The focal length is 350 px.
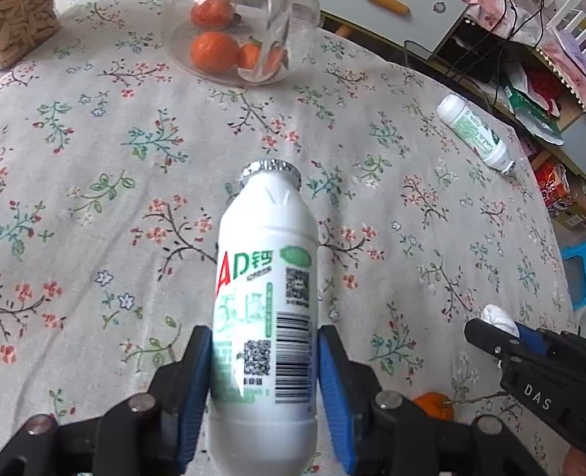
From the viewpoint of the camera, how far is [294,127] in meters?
0.268

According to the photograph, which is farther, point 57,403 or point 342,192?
point 342,192

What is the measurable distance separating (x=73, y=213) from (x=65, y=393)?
0.342 ft

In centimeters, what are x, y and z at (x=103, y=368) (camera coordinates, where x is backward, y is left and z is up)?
(-14.8, 9.5, -6.6)

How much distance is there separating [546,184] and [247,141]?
128.7 centimetres

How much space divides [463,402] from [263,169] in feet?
0.744

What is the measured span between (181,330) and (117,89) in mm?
190

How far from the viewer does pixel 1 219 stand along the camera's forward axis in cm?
15.6

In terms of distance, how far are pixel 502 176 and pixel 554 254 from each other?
128 mm

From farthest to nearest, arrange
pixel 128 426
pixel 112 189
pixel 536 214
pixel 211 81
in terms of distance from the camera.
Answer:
pixel 536 214 > pixel 211 81 > pixel 112 189 > pixel 128 426

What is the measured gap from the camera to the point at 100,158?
0.198 meters

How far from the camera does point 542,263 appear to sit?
0.344 metres

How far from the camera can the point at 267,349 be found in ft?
0.316

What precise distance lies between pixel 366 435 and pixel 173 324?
13.2 cm

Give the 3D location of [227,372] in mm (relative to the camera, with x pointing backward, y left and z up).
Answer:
(-94, 19, -39)

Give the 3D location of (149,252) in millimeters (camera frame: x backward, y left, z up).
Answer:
(-184, 81, -8)

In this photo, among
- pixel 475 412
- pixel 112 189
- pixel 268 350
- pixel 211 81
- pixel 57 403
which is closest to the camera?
pixel 268 350

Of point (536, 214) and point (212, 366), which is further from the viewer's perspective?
point (536, 214)

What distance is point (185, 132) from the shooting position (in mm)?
230

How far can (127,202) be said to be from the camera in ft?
0.633

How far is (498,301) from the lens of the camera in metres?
0.283

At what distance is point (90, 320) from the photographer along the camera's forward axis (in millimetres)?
156

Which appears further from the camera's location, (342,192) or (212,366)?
(342,192)
